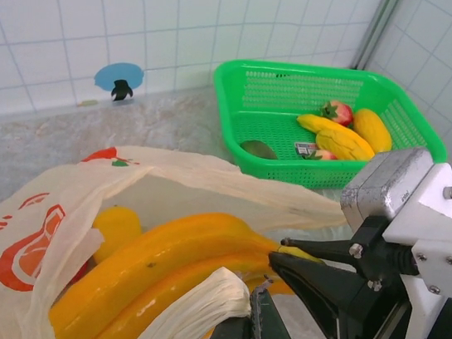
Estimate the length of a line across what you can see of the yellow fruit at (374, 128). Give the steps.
Physical size ≈ 4.8 cm
Endpoints: (364, 138), (382, 122)
Size in the image = √((382 - 364)² + (138 - 122)²) = 24 px
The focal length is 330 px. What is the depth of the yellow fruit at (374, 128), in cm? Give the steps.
Distance from the camera = focal length · physical size / size in the image = 330 · 4.8 / 24 = 66.0 cm
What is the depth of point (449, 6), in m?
0.68
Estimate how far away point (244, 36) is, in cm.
67.1
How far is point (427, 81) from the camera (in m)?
0.76
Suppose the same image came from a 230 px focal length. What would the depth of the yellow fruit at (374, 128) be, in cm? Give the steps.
Distance from the camera = focal length · physical size / size in the image = 230 · 4.8 / 24 = 46.0 cm
